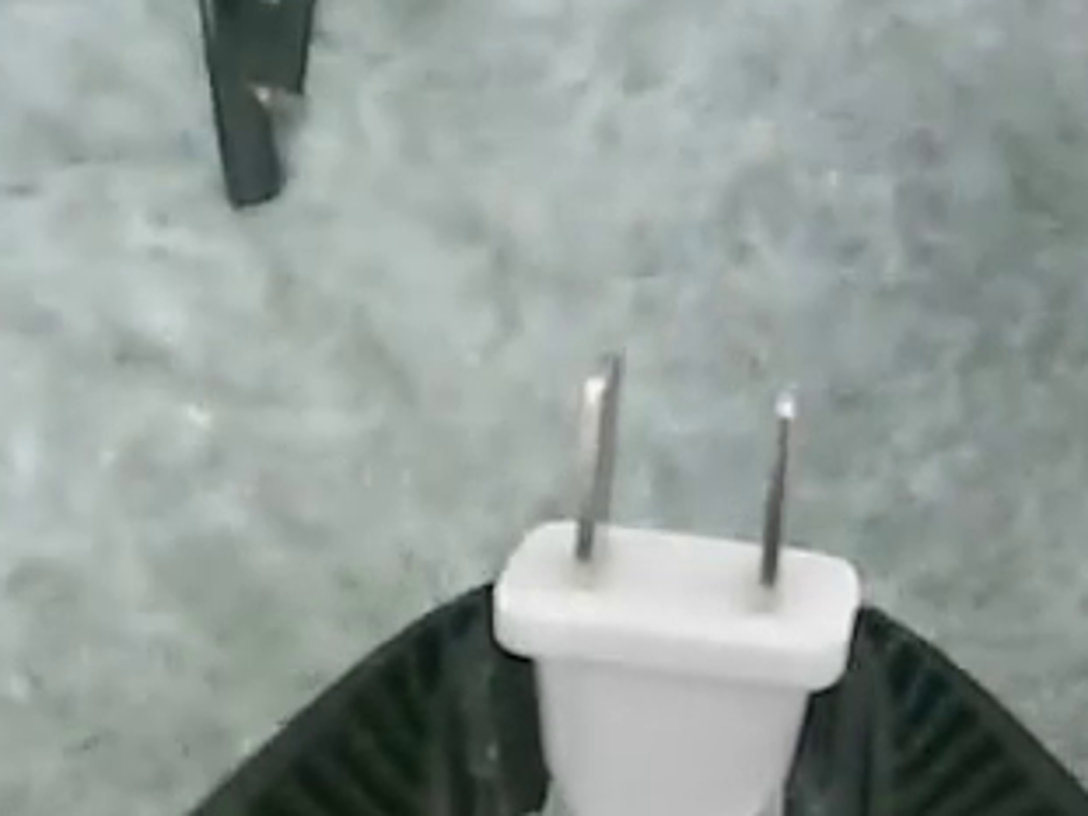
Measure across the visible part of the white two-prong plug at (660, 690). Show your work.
True size ≈ 2.5 cm
Edges: (496, 624), (794, 745)
Size in the image = √((794 − 496)² + (745 − 624)²) = 322 px
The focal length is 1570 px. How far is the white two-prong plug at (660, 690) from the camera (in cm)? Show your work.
Distance from the camera = focal length × true size / size in the image = 1570 × 2.5 / 322 = 12.2 cm
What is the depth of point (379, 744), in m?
0.109
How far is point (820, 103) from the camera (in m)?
0.166
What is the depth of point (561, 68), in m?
0.162
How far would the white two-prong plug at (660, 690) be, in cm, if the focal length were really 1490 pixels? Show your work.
Distance from the camera = focal length × true size / size in the image = 1490 × 2.5 / 322 = 11.6 cm
